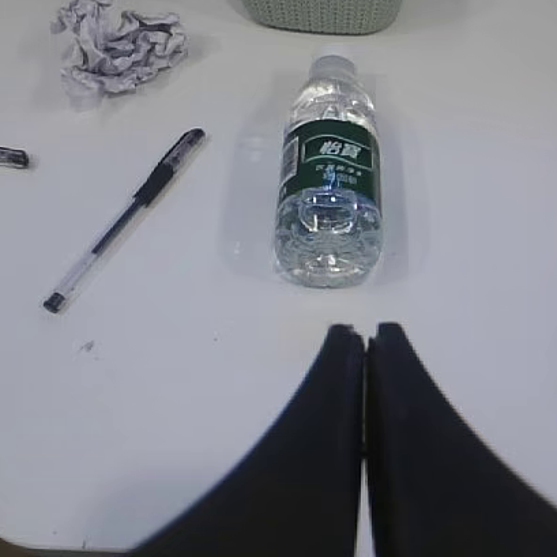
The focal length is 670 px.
**Would a ruler show the bottle at pixel (330, 224) as wider than 10 cm? (Y/N)**
N

**Looking at this photo, what's the depth of the bottle at pixel (330, 224)?**
The camera is 35.4 cm from the bottle at pixel (330, 224).

